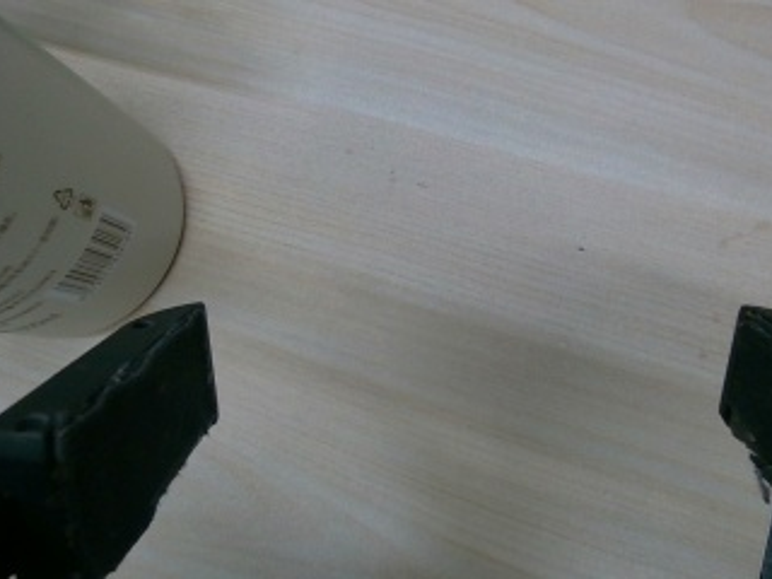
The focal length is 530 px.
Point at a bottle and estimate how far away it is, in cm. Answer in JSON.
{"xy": [47, 196], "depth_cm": 11.8}
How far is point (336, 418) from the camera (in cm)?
16.0
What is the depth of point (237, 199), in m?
0.174
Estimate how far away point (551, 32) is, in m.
0.173
